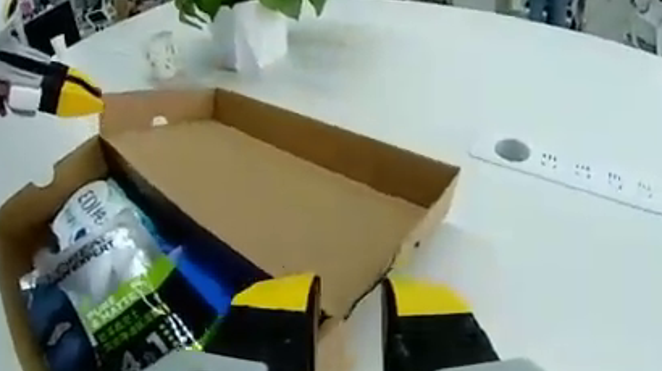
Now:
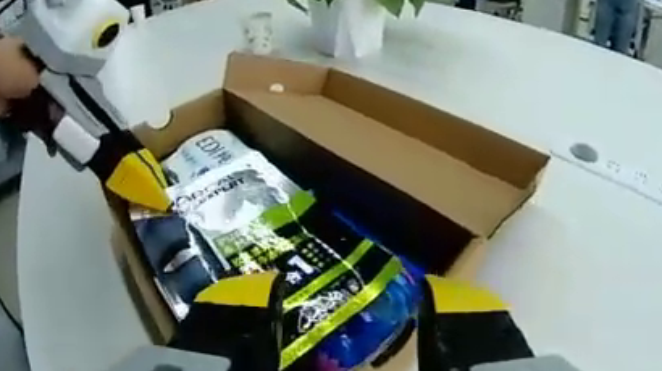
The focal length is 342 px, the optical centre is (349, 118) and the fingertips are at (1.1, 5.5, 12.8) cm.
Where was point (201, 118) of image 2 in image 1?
[81, 171]
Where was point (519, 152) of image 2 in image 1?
[424, 166]
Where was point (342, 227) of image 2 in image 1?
[199, 300]
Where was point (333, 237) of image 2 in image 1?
[188, 313]
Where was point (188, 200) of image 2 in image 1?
[65, 267]
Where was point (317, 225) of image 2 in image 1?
[174, 297]
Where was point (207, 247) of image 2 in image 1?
[78, 321]
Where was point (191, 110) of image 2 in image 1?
[71, 164]
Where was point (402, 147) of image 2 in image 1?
[295, 173]
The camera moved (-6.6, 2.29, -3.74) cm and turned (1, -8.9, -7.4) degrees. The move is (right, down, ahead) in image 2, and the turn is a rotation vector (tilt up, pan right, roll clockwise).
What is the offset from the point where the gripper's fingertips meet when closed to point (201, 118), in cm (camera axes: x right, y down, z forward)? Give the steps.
Same point in image 1: (81, 171)
Lens distortion: too large to triangulate
Depth by eye ≈ 32.9 cm
Right of the camera ≈ -15.3 cm
Down from the camera ≈ 0.0 cm
From the fingertips = (right, down, depth) - fingertips = (-15.3, 0.0, 32.9) - (1.1, 5.5, 12.8) = (-16.4, -5.5, 20.1) cm
Is that point where the fingertips would close? no
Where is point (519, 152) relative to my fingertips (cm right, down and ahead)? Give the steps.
Same point in image 1: (424, 166)
Lens distortion: too large to triangulate
Depth by eye ≈ 29.2 cm
Right of the camera ≈ 15.9 cm
Down from the camera ≈ 3.2 cm
From the fingertips = (right, down, depth) - fingertips = (15.9, 3.2, 29.2) - (1.1, 5.5, 12.8) = (14.8, -2.3, 16.4) cm
Is that point where the fingertips would close? no
